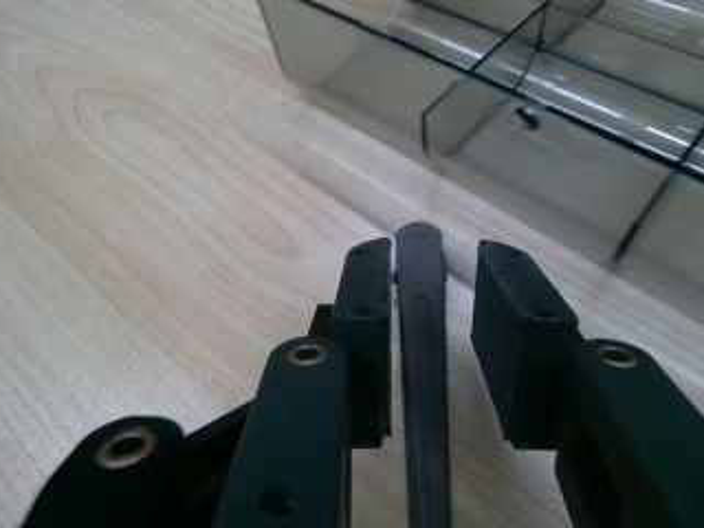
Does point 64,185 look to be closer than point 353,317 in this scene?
No

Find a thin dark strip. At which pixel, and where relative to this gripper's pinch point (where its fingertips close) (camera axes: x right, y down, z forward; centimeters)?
[425, 331], offset (-0.4, 0.5, -1.3)

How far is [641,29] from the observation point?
0.166 metres

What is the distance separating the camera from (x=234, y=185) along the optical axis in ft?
0.516

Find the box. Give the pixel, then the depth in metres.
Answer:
(546, 166), 0.106 metres

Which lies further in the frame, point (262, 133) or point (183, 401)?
point (262, 133)

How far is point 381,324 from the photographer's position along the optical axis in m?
0.076

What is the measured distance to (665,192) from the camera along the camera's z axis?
0.286 ft

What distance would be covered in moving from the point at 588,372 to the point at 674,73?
141 mm

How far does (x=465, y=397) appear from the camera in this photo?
0.317ft

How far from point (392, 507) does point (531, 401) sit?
0.120ft

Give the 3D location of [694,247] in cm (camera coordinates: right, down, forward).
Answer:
(7.2, -0.3, 9.4)

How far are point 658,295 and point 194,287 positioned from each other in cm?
12.5

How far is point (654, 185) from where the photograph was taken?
3.44 inches

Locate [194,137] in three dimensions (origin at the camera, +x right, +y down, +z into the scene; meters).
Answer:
(-0.055, -0.044, 0.173)

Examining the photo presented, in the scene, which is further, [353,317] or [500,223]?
[500,223]

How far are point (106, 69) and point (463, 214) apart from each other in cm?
16.0

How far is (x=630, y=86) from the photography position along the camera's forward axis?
15.3 centimetres

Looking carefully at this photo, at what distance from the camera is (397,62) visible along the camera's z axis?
4.54 inches
